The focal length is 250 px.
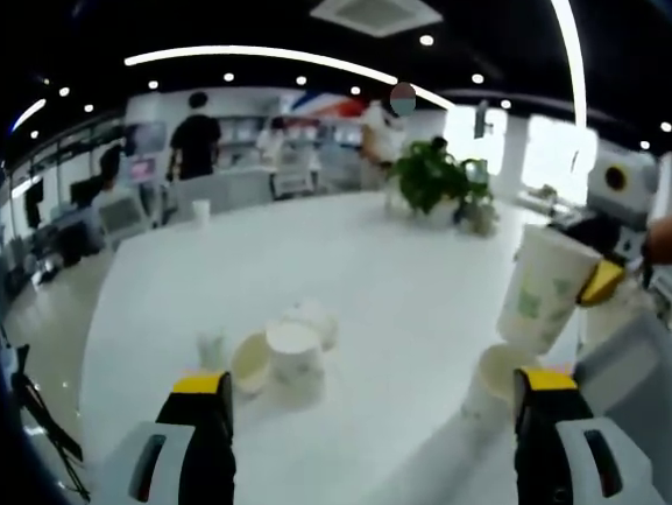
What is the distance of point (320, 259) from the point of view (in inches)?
25.50

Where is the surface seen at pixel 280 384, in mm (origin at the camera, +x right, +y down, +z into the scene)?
(-65, 141, 240)

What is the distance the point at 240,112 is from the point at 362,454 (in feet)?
21.520

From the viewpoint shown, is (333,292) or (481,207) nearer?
(333,292)

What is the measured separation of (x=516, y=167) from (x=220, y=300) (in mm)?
6181

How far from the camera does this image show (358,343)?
0.361 m

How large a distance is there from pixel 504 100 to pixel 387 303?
21.014ft

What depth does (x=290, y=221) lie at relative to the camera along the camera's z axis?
3.190 ft

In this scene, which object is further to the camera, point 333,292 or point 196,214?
point 196,214

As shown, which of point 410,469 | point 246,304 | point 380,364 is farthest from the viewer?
point 246,304

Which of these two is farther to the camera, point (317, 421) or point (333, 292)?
point (333, 292)

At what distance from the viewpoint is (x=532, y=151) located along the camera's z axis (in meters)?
3.945

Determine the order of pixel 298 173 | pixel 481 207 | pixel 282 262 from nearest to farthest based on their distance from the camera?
pixel 282 262 → pixel 481 207 → pixel 298 173

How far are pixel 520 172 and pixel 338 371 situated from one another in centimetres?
611.7

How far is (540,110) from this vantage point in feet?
11.314

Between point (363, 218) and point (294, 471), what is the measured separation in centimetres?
95.9

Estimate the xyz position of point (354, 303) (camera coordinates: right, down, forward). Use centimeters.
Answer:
(3.5, 9.7, 46.4)

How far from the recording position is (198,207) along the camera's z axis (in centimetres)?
89.6

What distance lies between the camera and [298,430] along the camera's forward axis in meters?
0.223

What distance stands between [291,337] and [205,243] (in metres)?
0.647

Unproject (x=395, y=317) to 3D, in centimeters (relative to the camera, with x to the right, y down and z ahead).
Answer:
(10.4, 11.5, 42.2)

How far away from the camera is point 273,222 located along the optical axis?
3.143 feet

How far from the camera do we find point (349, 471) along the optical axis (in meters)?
0.177
